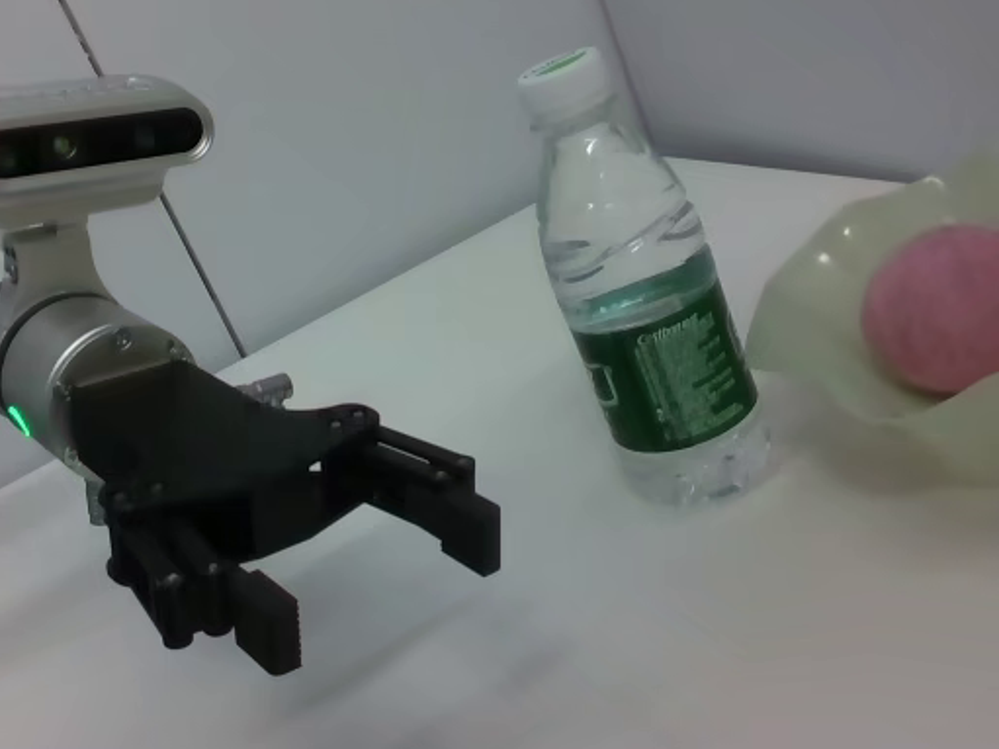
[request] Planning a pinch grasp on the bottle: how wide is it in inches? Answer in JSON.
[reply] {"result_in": 2.2}
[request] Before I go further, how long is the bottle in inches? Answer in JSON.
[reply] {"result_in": 7.0}
